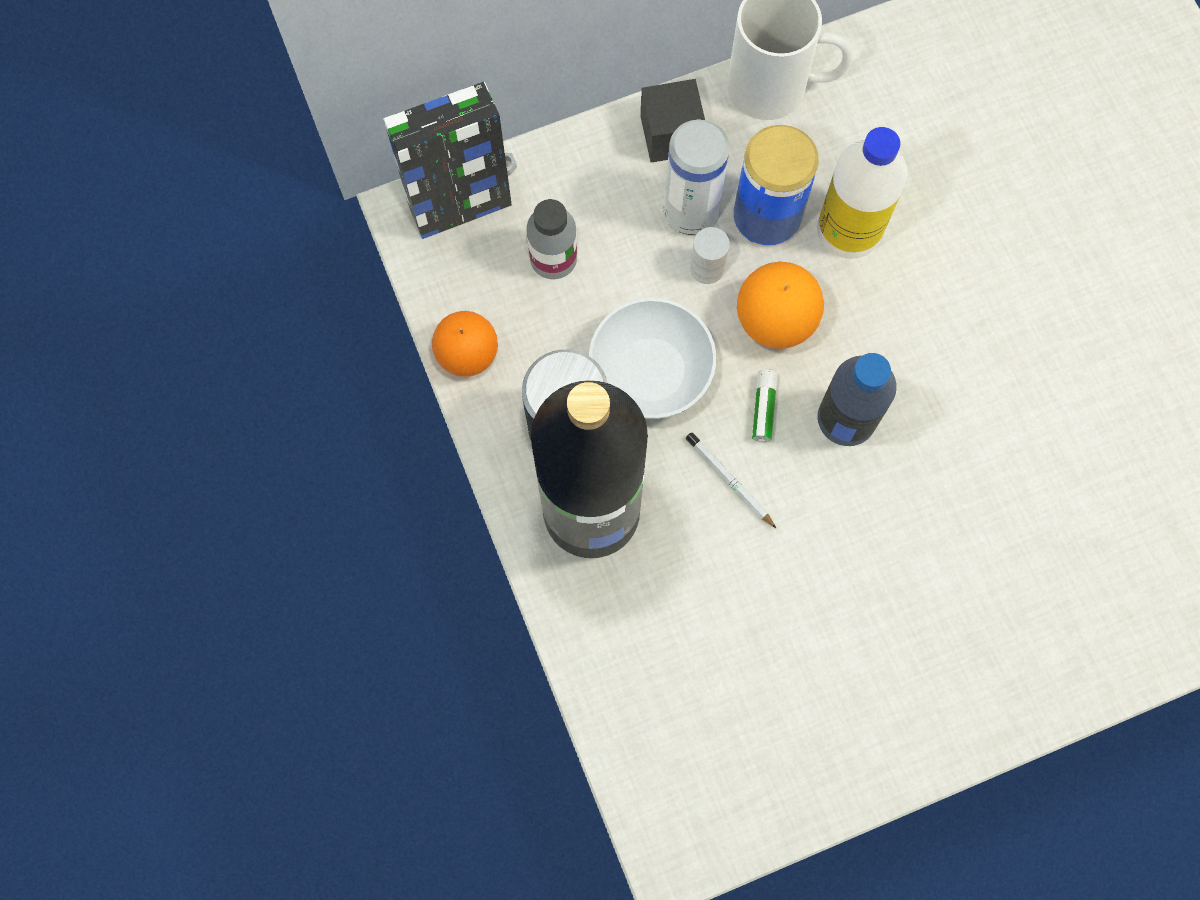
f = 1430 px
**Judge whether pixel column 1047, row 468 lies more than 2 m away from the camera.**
no

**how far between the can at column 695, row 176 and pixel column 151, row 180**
1.14 m

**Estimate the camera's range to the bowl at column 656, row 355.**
1.33 m

